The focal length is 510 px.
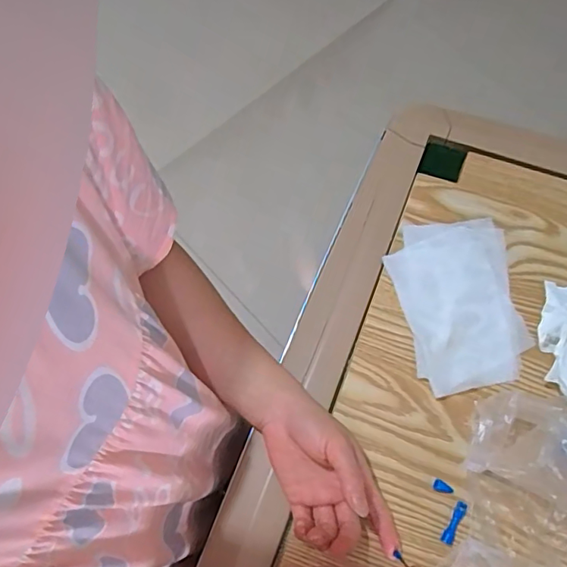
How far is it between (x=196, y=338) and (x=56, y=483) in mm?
183

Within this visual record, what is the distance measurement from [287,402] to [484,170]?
32.2 centimetres

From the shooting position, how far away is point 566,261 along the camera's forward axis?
510 millimetres

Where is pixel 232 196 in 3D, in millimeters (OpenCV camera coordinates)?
(-175, -284, 1777)

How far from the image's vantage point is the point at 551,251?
1.691ft

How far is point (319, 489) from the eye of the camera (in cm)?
40.5

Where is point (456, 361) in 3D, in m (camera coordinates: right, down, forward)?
(0.157, 0.073, 0.466)

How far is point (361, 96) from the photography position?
175.1 centimetres

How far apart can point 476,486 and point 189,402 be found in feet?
0.849

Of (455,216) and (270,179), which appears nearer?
(455,216)

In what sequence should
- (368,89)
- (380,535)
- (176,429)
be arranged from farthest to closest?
(368,89) > (380,535) > (176,429)

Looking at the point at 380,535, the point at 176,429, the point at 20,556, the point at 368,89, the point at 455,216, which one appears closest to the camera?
the point at 20,556

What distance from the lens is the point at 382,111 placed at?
1.750 meters

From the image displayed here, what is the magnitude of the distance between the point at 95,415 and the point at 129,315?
62 millimetres

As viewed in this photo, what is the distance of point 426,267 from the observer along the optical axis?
50.2 cm

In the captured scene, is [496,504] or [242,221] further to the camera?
[242,221]

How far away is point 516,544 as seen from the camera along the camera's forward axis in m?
0.407

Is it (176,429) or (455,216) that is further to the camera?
(455,216)

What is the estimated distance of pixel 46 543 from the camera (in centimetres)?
25.9

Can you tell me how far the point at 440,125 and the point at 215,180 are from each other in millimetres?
1292

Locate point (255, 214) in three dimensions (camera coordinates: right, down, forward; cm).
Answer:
(-9.9, -22.5, 178.5)

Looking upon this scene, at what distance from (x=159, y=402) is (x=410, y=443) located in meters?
0.231

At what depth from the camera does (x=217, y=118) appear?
1.717 m
